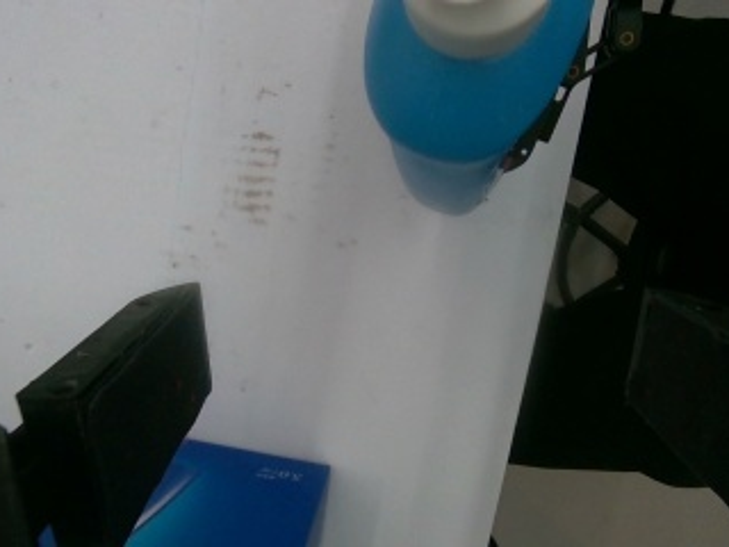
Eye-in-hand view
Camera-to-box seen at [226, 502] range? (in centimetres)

About 34.5 cm.

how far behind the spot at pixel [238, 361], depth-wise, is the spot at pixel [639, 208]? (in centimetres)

About 9.7 cm.

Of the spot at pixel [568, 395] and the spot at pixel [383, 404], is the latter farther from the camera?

No.

